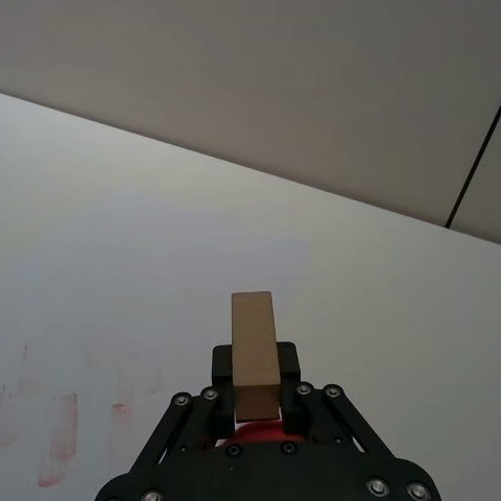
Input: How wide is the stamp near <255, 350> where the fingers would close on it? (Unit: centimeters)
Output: 1.8 cm
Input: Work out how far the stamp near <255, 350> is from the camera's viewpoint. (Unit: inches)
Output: 6.3 in
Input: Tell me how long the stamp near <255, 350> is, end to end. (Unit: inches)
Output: 2.0 in
